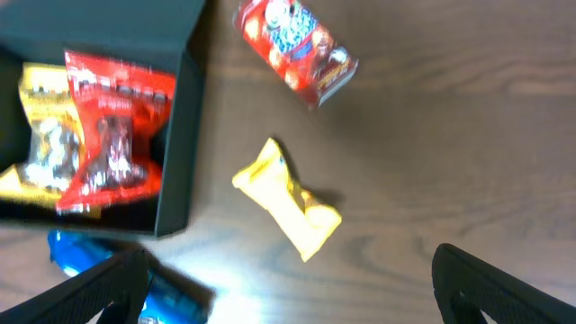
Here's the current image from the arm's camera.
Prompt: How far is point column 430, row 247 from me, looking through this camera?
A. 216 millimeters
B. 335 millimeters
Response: B. 335 millimeters

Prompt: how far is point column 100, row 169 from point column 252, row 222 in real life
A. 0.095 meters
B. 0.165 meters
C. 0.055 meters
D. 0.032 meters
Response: B. 0.165 meters

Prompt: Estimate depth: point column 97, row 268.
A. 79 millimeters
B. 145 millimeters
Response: A. 79 millimeters

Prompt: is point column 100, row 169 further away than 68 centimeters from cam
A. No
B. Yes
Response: A. No

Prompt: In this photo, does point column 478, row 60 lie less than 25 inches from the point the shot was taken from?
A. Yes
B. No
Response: A. Yes

